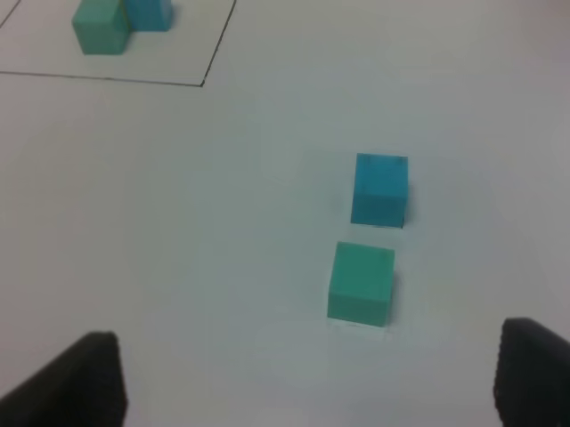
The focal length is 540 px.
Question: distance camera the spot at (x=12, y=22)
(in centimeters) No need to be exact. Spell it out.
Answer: sixty-two centimetres

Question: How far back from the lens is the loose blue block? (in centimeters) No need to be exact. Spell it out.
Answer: forty centimetres

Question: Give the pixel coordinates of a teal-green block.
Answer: (x=361, y=283)

